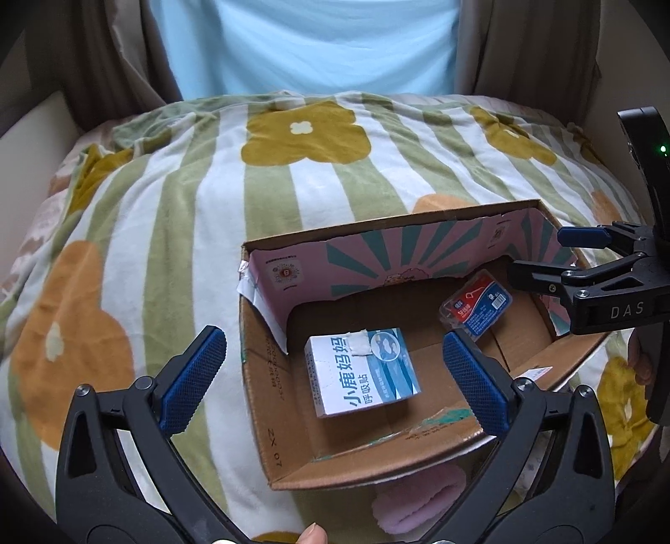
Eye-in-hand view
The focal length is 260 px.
- the white-and-blue paper carton @ column 362, row 373 camera range: 18.7 cm
- the cardboard box @ column 268, row 402 camera depth: 13.7 cm
- viewer distance to the surface at column 378, row 224: 20.5 cm
- farther from camera (the surface at column 310, row 109 vs the surface at column 371, row 314): The surface at column 310, row 109
- sensor-to-surface at column 218, row 156 distance: 42.8 cm
- the surface at column 292, row 177 depth from viewpoint: 37.2 cm
